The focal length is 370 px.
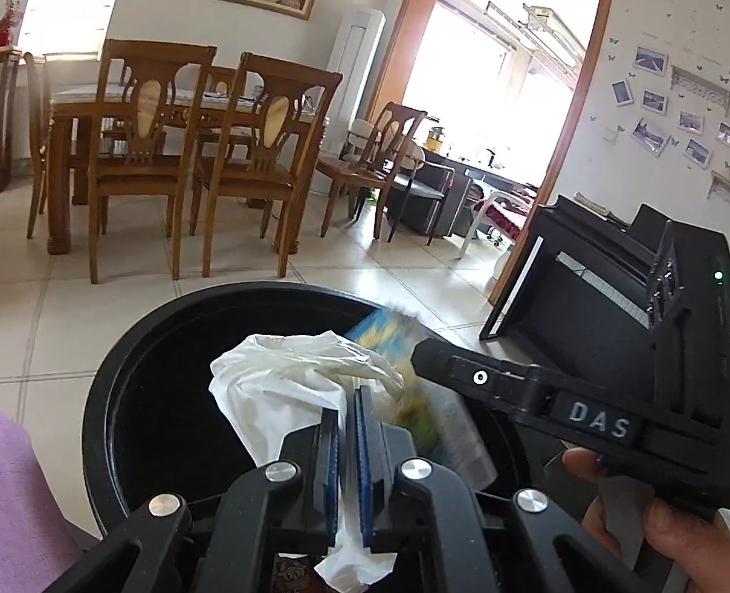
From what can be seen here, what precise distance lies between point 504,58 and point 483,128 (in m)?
1.045

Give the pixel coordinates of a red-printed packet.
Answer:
(303, 587)

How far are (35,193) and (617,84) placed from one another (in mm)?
3188

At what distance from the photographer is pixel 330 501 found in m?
0.072

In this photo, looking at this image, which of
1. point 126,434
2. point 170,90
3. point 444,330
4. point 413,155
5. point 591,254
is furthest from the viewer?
point 413,155

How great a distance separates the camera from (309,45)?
115.61 inches

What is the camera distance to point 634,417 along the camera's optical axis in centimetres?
9.9

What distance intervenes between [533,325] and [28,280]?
2535 mm

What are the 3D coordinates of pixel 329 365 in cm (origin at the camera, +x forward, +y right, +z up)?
(12.8, -1.2, -2.4)

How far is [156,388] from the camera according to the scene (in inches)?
8.10

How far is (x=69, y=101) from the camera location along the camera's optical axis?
1.050 m

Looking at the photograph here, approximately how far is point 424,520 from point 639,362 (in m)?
1.841

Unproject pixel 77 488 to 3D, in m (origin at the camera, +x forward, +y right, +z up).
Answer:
(0.631, -0.714, -0.479)

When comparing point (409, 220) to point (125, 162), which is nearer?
point (125, 162)

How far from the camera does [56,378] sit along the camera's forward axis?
2.816 ft

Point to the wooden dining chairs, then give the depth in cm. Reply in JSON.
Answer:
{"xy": [257, 158], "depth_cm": 153.2}

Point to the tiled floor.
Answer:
(21,279)

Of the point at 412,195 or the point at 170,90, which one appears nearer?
the point at 170,90

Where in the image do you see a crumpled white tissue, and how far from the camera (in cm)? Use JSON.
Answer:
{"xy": [287, 381], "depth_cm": 12.4}

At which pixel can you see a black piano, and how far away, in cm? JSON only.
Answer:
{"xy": [595, 291], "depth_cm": 158.8}

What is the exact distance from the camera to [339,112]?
3.104 metres

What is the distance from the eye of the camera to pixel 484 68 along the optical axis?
3.726 m

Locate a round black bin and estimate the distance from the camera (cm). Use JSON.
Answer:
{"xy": [111, 387], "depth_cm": 16.3}
